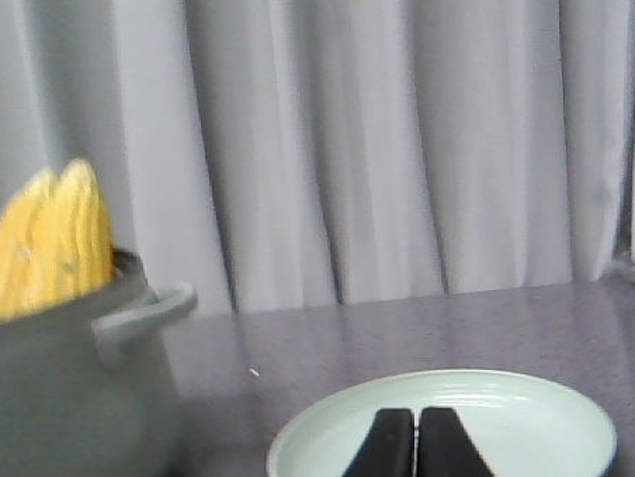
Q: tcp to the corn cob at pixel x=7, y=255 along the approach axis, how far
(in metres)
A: Around 0.327 metres
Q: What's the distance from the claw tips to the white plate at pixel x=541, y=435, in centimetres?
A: Around 32.9 centimetres
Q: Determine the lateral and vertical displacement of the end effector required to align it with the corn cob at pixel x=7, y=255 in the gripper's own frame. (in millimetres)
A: Left: 260 millimetres; down: 72 millimetres
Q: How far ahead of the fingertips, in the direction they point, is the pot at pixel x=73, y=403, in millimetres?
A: Around 204 millimetres
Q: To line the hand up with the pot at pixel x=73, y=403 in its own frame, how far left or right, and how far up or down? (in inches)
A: Left: 6.7 inches; down: 4.3 inches
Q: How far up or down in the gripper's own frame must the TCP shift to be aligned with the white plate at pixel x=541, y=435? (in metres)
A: Down: 0.172 metres
